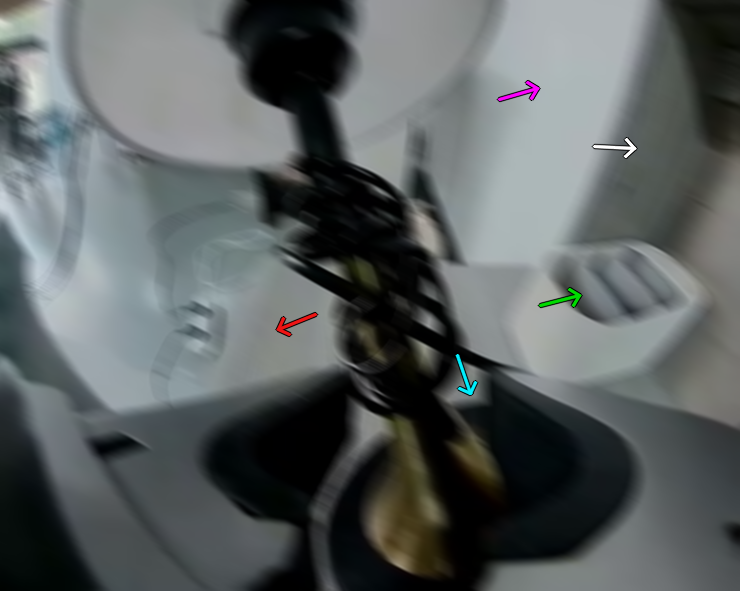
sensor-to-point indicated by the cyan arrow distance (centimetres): 19.4
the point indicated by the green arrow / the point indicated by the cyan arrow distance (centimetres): 12.7
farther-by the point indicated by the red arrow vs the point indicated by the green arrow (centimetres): 6.1
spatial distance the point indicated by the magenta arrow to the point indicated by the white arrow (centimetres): 40.8
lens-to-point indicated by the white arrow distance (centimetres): 11.7
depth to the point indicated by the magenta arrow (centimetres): 35.0
